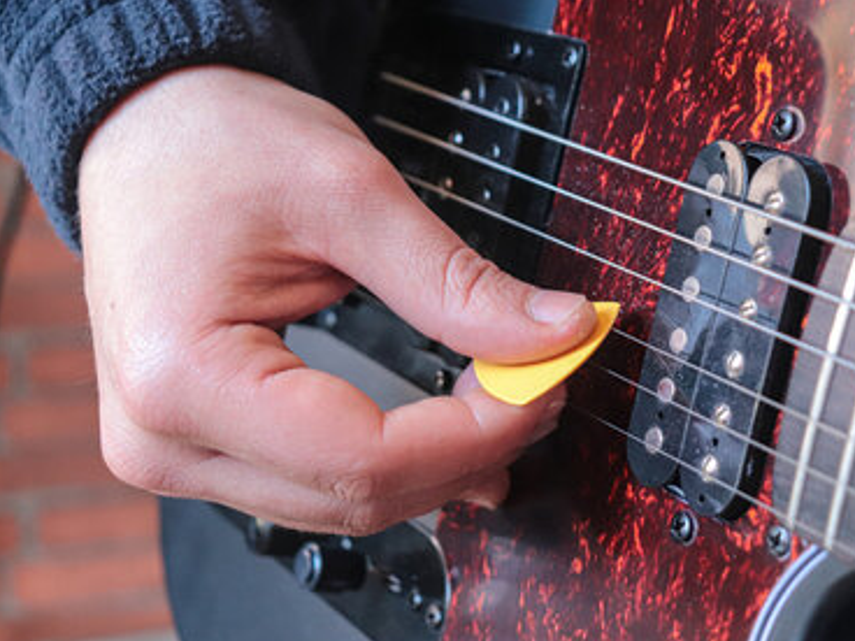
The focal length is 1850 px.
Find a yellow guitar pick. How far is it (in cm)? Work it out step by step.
Pixel: (544, 370)
Edge pixels: (491, 393), (616, 317)
Size in the image = √((616 - 491)² + (393 - 317)²) = 146 px
Actual size ≈ 2.7 cm
Depth = focal length × actual size / size in the image = 1850 × 2.7 / 146 = 34.2 cm
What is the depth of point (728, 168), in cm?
32.5
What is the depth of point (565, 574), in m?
0.364
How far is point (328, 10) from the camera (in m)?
0.435
